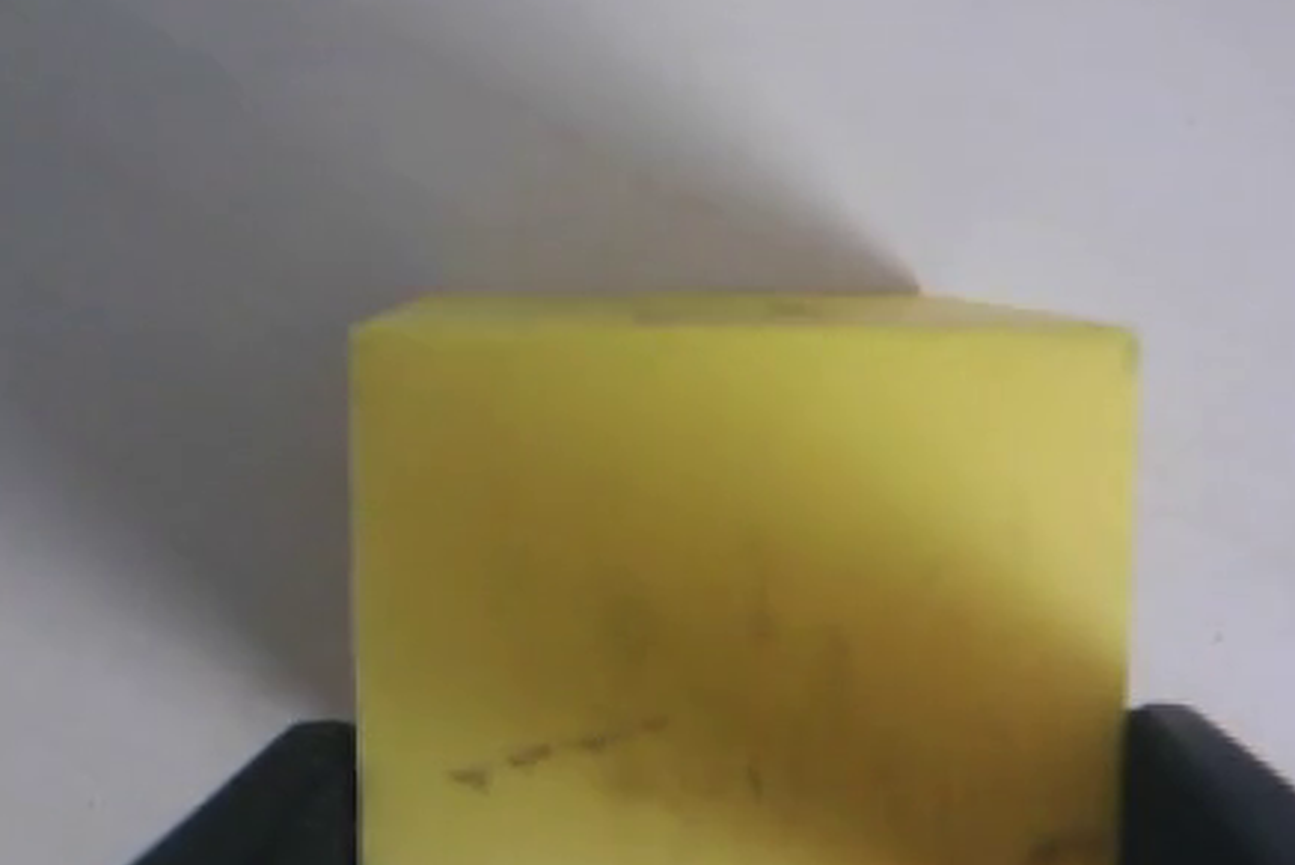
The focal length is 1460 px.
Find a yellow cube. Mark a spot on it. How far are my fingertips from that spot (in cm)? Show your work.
Where the fingertips would meet: at (742, 829), depth ≈ 12.0 cm
Yellow cube: at (744, 587), depth ≈ 10.7 cm
Forward = object depth − fingertip depth = 10.7 − 12.0 = -1.3 cm
Right of the fingertips ≈ 0.0 cm
Down from the fingertips ≈ -2.1 cm
Total distance = √(forward² + right² + down²) = √((-1.3)² + 0.0² + (-2.1)²) = 2.5 cm
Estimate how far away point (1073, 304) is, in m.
0.17
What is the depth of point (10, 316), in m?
0.16
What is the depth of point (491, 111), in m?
0.16
